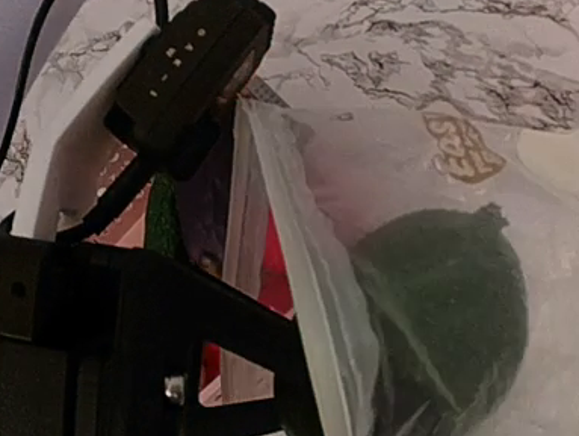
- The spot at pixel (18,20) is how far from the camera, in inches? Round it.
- ~25 in
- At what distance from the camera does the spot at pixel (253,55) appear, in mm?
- ~148 mm
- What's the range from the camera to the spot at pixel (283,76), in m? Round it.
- ~0.44 m
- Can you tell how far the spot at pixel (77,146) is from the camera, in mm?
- ~130 mm
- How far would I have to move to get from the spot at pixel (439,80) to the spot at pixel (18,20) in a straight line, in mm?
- ~589 mm
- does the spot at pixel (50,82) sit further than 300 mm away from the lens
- yes
